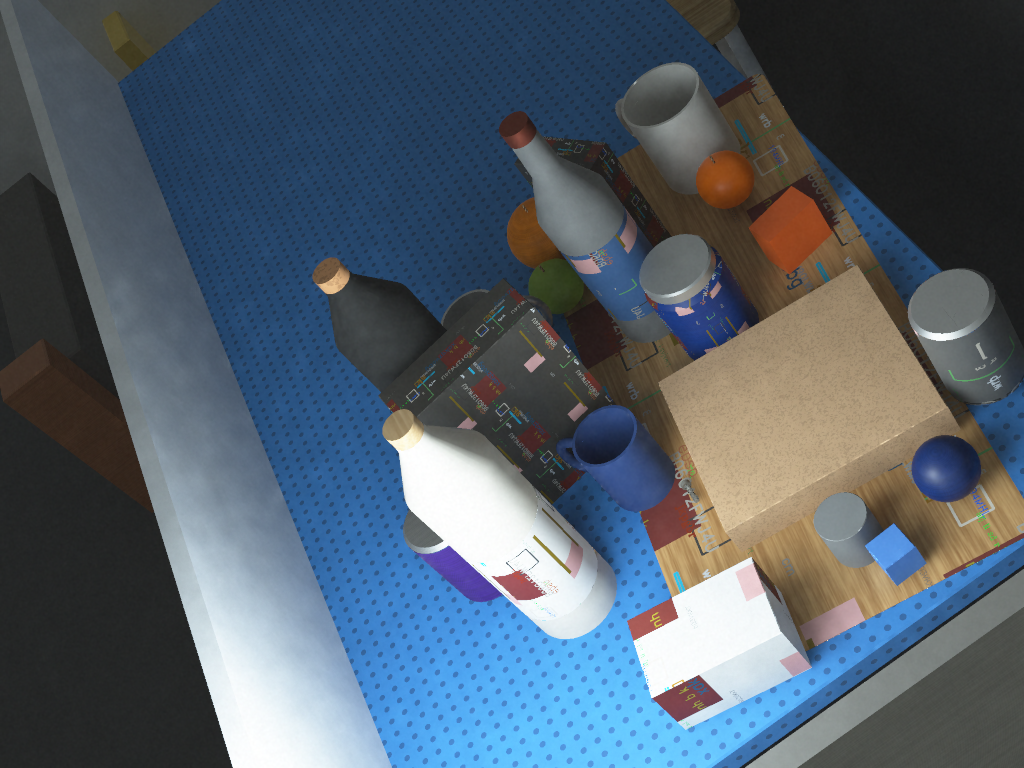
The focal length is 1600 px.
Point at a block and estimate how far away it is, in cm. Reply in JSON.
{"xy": [790, 230], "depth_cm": 156.0}
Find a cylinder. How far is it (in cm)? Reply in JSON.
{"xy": [847, 528], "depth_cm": 133.6}
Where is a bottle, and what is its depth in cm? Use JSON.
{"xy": [588, 229], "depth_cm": 150.5}
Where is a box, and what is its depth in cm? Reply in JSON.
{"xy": [504, 386], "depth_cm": 146.9}
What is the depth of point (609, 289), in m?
1.57
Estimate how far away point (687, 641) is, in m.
1.33
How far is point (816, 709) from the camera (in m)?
1.34
